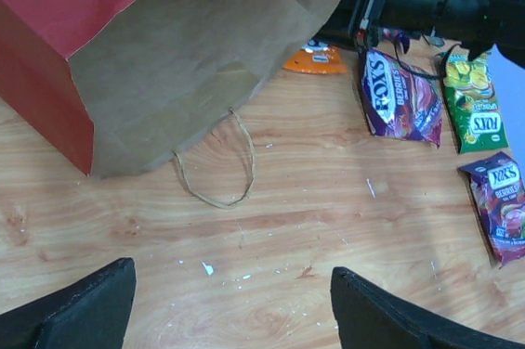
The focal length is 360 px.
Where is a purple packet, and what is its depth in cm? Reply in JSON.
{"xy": [401, 101], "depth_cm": 49.3}
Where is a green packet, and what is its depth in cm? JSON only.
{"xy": [470, 96], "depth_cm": 58.1}
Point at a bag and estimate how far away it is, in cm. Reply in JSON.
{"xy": [123, 83], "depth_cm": 20.2}
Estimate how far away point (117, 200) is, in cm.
32.8
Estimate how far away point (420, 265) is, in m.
0.487
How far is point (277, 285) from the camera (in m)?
0.383
